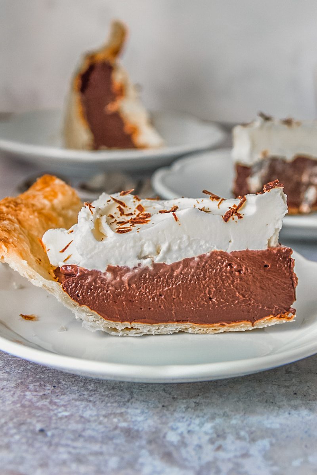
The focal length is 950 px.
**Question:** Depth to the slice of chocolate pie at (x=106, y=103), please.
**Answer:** Around 71.0 cm.

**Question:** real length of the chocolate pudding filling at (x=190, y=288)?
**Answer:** Around 9.2 cm.

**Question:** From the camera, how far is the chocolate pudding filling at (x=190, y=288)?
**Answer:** Around 38.3 cm.

